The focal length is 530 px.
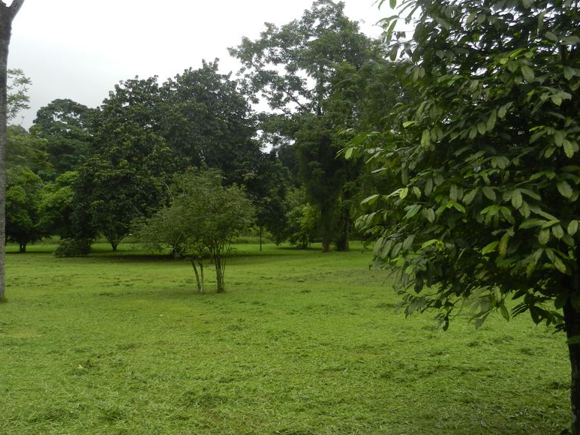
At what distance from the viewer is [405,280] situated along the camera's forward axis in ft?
9.72

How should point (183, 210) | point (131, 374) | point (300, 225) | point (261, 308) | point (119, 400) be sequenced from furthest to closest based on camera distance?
point (300, 225) > point (183, 210) > point (261, 308) > point (131, 374) > point (119, 400)

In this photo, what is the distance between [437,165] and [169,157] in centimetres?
2410

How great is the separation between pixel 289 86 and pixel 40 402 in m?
27.0

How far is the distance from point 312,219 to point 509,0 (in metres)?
29.0

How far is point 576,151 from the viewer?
243 cm

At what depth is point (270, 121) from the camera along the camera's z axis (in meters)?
28.2

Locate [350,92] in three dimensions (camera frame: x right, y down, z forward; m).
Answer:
(1.89, -3.89, 16.59)

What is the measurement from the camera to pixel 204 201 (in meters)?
11.9

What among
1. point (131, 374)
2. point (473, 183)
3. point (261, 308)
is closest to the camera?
point (473, 183)

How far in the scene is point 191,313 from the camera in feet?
30.2

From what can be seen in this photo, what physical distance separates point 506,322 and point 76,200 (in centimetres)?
2257

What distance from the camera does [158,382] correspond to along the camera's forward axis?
4779mm

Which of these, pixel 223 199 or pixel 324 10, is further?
pixel 324 10

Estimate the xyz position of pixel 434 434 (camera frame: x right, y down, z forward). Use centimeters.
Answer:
(98, 148, 361)

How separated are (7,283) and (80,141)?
35892 millimetres

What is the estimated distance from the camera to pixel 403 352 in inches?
240

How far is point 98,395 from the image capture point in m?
4.34

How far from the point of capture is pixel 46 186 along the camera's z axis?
112 feet

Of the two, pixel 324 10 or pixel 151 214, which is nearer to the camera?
pixel 151 214

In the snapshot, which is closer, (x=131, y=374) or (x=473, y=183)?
(x=473, y=183)

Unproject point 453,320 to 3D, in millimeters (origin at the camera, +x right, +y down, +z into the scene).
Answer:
(2486, 1571, 8113)

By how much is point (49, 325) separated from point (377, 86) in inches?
370
